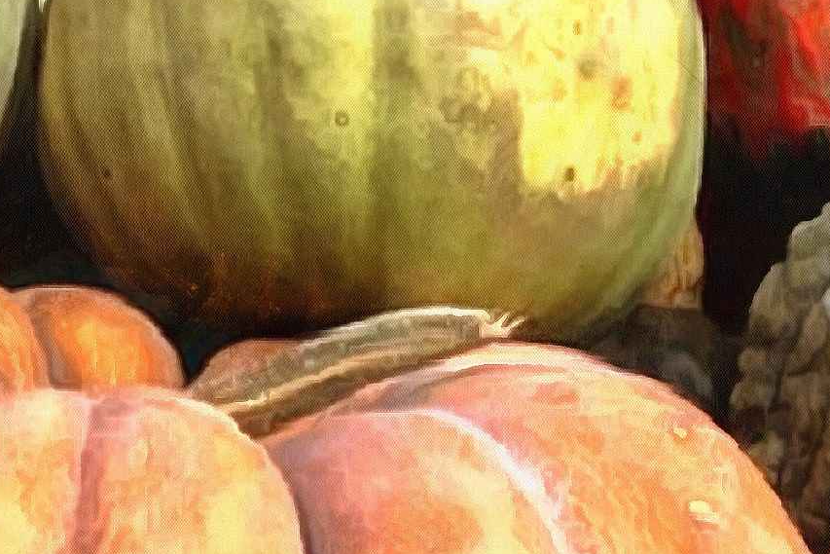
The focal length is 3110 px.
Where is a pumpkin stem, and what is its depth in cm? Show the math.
Position in the image: (347, 360)
Edges: (191, 394), (517, 318)
Size in pixels = √((517 - 191)² + (394 - 318)²) = 335 px
Physical size ≈ 10.4 cm
Distance = focal length × physical size / size in pixels = 3110 × 10.4 / 335 = 96.5 cm
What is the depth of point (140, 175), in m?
1.121
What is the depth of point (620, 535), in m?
0.888
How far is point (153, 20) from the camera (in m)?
1.112
